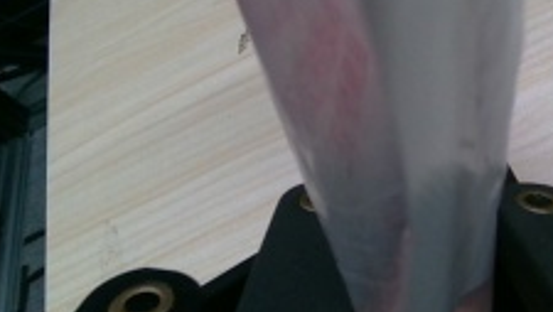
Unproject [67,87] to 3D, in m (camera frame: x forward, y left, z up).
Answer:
(0.303, 0.109, 0.037)

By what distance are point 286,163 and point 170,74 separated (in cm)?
9.1

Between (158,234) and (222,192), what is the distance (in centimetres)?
3.0

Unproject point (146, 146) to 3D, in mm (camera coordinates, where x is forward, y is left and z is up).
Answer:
(254, 57, 5)

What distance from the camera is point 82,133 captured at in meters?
0.278

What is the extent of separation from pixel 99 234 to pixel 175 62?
3.58 inches

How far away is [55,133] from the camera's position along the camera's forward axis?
0.939ft

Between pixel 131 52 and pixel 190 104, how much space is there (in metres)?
0.063

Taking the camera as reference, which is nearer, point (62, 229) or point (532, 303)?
point (532, 303)

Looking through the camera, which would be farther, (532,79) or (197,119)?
(197,119)

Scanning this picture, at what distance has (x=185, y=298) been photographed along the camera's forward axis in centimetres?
6.7

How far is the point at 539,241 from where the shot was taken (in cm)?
6.5

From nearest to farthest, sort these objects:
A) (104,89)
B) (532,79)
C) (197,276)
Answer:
(532,79), (197,276), (104,89)

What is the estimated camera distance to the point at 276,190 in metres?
0.210

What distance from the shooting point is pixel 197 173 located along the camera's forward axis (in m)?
0.233

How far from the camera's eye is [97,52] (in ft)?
1.013

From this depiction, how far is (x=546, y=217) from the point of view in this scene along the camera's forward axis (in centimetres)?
7.1

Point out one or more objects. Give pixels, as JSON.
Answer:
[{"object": "thin bag", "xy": [384, 11]}]
